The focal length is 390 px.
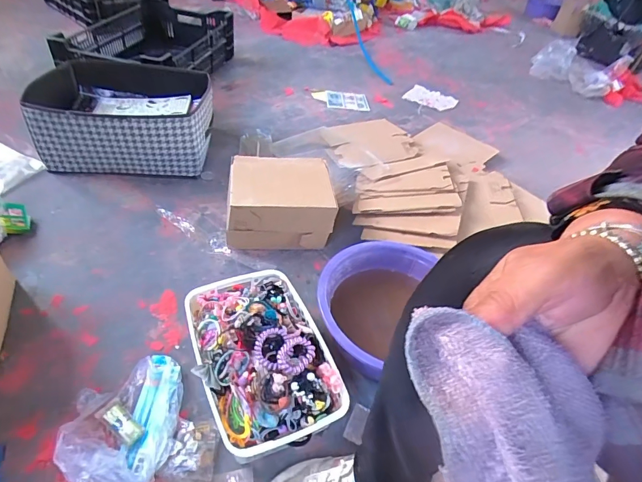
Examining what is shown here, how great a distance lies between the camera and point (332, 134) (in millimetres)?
1261

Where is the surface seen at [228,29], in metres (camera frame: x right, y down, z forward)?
(-0.409, -0.922, 1.675)

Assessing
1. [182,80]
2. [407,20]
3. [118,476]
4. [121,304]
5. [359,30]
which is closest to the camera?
[118,476]

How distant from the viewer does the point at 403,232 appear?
0.912 metres

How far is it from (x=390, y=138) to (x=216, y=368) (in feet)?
2.894

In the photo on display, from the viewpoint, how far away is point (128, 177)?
3.460 ft

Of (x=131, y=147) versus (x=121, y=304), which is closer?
(x=121, y=304)

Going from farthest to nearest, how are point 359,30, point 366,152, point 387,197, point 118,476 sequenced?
point 359,30, point 366,152, point 387,197, point 118,476

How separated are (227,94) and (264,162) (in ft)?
2.256

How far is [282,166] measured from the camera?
0.956 meters

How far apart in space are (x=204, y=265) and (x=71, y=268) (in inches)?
11.17

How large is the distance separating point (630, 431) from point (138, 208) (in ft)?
3.289

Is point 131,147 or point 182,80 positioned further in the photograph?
point 182,80

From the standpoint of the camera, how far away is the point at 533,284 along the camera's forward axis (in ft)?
0.623

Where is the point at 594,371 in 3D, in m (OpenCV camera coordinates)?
(0.144, 0.069, 0.216)

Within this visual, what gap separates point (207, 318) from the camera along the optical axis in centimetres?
63.9

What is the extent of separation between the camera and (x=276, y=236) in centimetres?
88.3

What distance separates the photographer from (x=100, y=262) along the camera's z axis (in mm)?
827

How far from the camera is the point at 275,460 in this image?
1.952 ft

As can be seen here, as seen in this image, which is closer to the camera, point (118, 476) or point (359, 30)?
point (118, 476)

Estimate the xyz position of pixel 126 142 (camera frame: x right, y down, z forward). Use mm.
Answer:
(-507, -256, 980)

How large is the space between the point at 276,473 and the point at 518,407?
0.526 metres

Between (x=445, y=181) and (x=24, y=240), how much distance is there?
1.011 m
